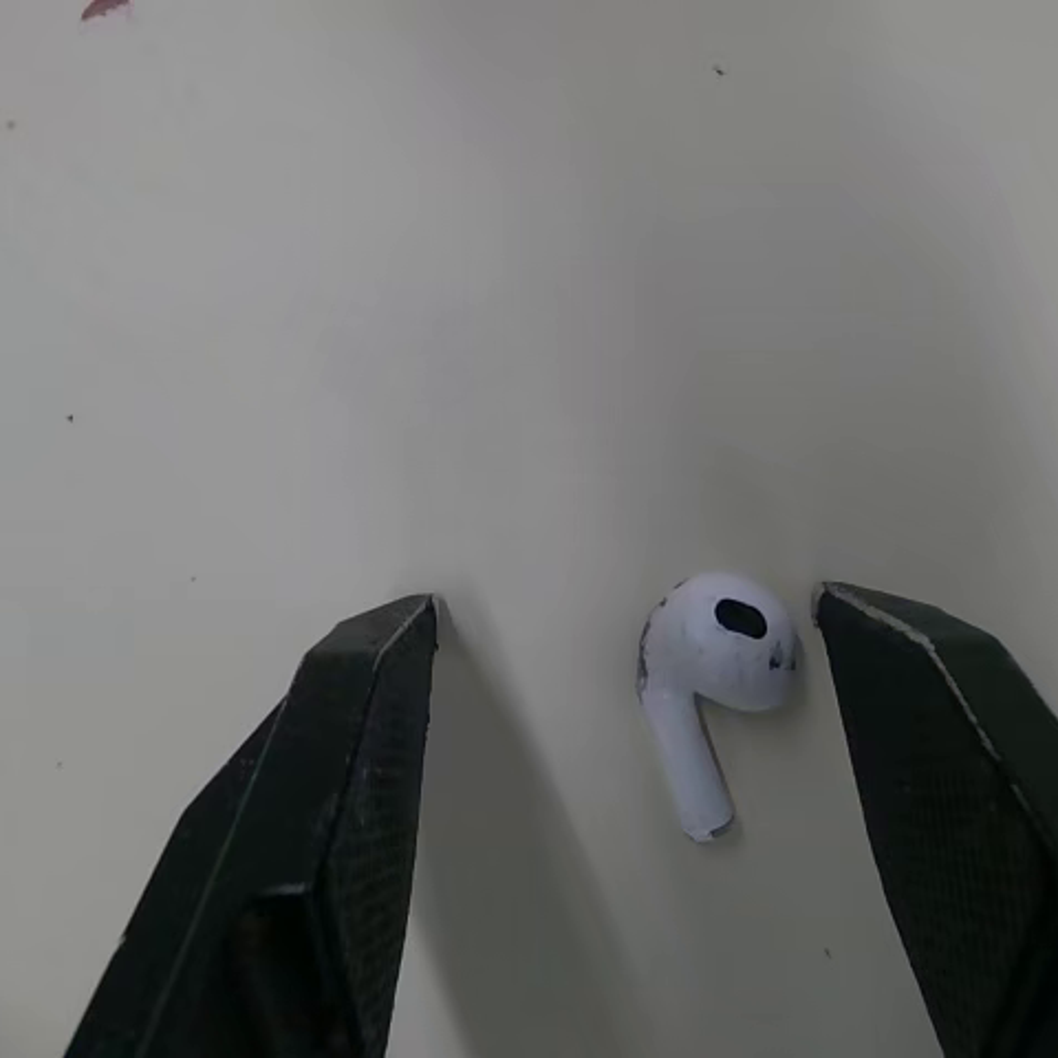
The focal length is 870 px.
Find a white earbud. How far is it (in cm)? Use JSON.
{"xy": [713, 668], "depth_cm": 9.7}
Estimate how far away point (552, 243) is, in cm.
10.3
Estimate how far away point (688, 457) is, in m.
0.103
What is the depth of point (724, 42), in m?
0.103
